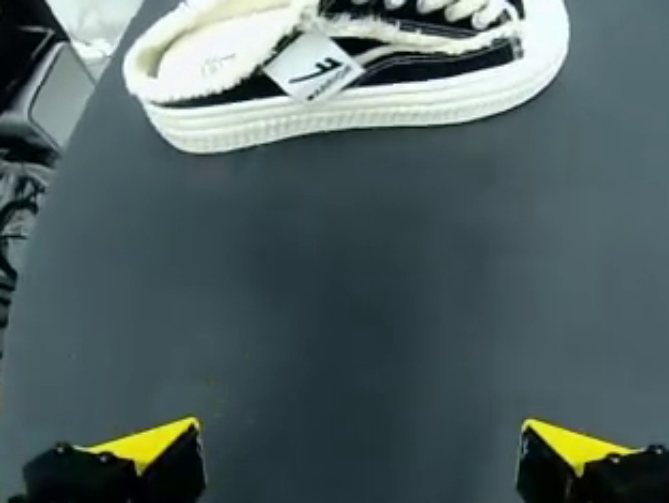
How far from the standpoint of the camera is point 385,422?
0.201 meters

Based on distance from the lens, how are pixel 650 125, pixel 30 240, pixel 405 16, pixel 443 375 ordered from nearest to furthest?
pixel 405 16 < pixel 443 375 < pixel 30 240 < pixel 650 125

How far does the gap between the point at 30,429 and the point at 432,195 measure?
0.260m

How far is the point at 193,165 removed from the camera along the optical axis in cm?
24.0

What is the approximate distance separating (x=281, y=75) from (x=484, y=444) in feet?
0.657

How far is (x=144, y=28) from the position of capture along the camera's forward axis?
0.274 meters

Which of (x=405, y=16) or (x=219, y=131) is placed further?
(x=219, y=131)

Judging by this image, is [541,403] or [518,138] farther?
[518,138]

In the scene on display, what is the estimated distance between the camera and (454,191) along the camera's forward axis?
0.236m

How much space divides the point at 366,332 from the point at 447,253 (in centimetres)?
5.8

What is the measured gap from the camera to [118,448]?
0.080 metres

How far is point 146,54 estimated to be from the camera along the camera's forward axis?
210mm

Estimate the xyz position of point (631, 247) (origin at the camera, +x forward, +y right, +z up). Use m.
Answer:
(0.227, 0.178, 0.003)

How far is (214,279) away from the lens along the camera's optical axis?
0.221 meters

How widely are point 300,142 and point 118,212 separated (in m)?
0.110

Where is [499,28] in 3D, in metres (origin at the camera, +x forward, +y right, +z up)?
(0.201, 0.084, 0.115)

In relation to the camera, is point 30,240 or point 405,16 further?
point 30,240

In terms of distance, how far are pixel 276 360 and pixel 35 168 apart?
1035 millimetres

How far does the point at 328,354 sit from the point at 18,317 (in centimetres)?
18.3

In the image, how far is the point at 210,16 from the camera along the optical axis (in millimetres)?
211

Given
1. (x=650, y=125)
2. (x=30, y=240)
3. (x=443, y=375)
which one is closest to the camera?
(x=443, y=375)

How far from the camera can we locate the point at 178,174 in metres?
0.238

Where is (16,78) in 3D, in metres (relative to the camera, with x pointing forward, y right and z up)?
(0.780, -0.731, 0.394)
